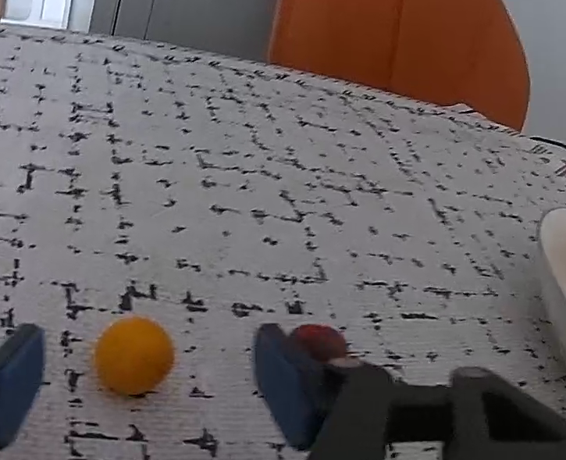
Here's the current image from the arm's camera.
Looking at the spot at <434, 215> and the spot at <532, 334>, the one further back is the spot at <434, 215>.
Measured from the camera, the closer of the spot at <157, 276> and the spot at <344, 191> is the spot at <157, 276>.
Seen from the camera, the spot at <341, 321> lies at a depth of 24.6 cm.
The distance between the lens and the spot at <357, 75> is 77.4 cm.
